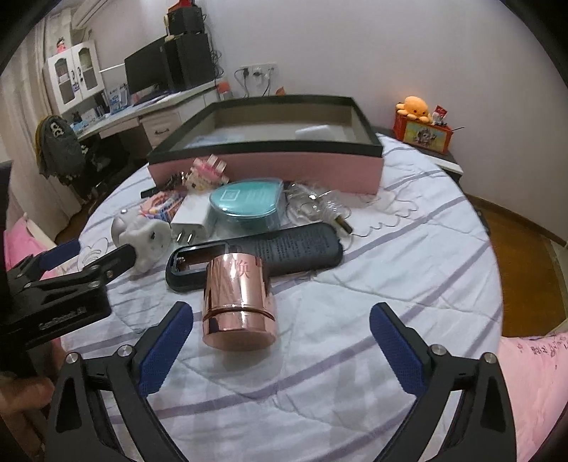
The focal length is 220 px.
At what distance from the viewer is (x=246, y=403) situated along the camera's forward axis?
108 millimetres

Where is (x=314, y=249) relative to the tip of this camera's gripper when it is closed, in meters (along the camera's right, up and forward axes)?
(0.026, 0.032, 0.043)

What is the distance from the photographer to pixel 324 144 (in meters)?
0.196

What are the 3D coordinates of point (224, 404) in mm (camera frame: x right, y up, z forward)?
(-35, -101, 107)

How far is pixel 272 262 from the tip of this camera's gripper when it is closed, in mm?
45

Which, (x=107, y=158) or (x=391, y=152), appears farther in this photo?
(x=107, y=158)

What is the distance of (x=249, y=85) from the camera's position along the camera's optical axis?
1157 millimetres

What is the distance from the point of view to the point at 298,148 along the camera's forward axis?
203 millimetres

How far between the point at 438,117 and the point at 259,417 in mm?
1512

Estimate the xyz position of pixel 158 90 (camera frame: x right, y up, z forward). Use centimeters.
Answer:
(-94.4, 118.6, 118.7)

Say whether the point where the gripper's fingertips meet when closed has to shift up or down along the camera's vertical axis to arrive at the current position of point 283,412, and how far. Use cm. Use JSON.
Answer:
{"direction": "down", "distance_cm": 6.5}

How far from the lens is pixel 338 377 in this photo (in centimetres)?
11.4

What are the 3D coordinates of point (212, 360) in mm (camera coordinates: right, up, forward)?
(-45, -79, 128)

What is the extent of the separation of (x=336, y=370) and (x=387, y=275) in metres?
0.084

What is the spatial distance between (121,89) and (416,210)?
2407 mm

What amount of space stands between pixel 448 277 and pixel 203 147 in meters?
0.275

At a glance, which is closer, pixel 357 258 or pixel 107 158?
pixel 357 258

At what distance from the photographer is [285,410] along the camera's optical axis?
0.341ft

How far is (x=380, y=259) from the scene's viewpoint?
0.169 meters

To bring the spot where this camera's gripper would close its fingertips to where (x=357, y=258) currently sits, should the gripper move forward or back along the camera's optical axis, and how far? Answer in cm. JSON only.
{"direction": "forward", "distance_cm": 4.3}

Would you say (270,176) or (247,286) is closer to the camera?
(247,286)

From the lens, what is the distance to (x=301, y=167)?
21.8 cm

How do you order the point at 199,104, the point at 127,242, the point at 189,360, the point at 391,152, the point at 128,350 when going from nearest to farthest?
the point at 128,350 < the point at 189,360 < the point at 127,242 < the point at 391,152 < the point at 199,104

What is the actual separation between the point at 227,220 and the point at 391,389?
0.189m

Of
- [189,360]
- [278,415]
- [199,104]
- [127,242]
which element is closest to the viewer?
[278,415]

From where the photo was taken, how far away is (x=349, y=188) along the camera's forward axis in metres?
0.226

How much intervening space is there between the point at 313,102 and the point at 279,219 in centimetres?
29.8
